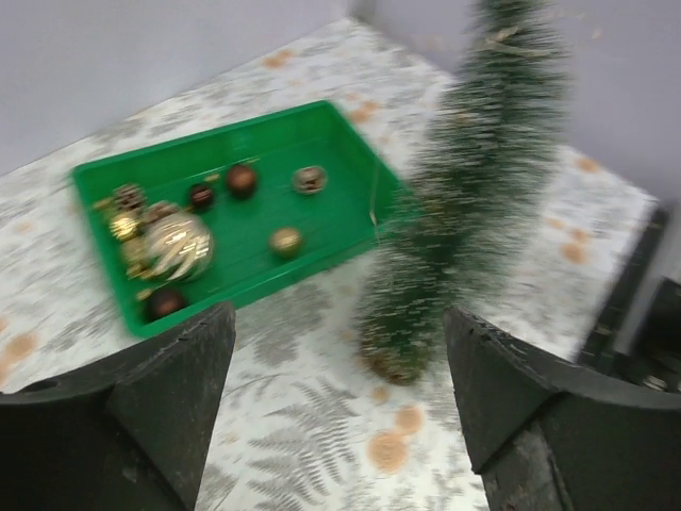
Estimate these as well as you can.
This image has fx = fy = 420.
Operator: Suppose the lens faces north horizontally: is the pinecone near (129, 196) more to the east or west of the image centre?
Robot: west
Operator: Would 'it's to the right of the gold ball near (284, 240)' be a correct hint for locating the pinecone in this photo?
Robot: no
